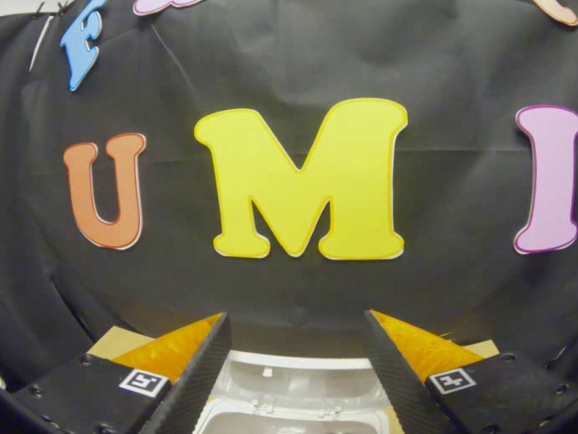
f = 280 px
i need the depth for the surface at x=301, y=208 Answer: 43.2 cm, roughly.
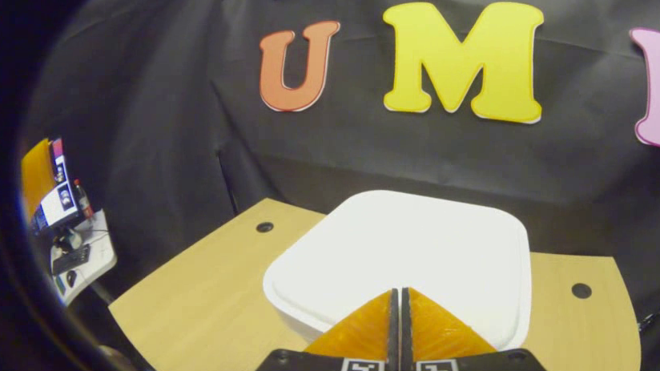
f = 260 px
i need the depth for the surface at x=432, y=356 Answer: 7.3 cm, roughly.
